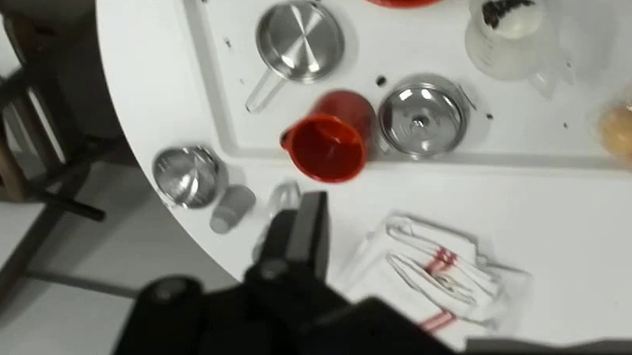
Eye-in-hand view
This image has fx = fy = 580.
From the lens, the jug at x=504, y=53 is about 597 millimeters away.
In this image, the depth of pixel x=27, y=25 is roughly 1302 millimeters.
The 3D distance between pixel x=23, y=164 and pixel x=338, y=280 comes to 915 millimeters.
